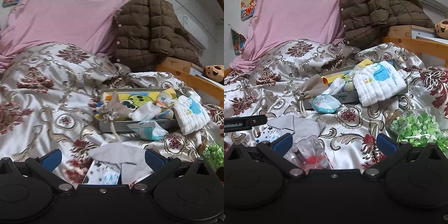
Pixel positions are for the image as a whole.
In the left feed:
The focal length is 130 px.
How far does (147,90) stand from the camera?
57.3 centimetres

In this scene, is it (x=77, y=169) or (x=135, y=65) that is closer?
(x=77, y=169)

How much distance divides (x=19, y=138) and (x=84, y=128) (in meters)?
0.17

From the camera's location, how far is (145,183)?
2.46 inches

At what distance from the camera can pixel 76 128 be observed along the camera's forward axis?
1.077 ft

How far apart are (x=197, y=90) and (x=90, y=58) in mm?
577

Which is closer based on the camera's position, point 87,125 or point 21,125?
point 21,125

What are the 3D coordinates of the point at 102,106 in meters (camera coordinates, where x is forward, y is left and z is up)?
(0.348, 0.026, 0.015)

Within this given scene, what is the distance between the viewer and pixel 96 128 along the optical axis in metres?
0.36

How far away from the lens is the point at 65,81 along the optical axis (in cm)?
50.5

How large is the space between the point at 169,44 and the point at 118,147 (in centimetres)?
73.2

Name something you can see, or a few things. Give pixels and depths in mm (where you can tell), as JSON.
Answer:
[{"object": "grey cloth", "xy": [119, 153], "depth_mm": 232}, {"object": "white quilted cloth", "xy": [190, 114], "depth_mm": 315}, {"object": "grey tray", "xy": [121, 127], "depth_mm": 339}, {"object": "pink pillow", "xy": [60, 26], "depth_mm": 751}, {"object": "yellow cartoon cloth", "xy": [134, 99], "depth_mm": 539}, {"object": "beige drawstring pouch", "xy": [117, 107]}]

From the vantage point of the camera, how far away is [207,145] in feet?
0.94

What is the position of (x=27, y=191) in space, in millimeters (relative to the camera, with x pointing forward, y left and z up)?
(44, 41, -38)

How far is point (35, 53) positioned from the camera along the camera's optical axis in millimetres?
531

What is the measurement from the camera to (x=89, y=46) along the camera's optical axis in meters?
0.93

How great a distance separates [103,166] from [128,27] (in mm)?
897

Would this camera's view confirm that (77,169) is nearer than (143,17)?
Yes
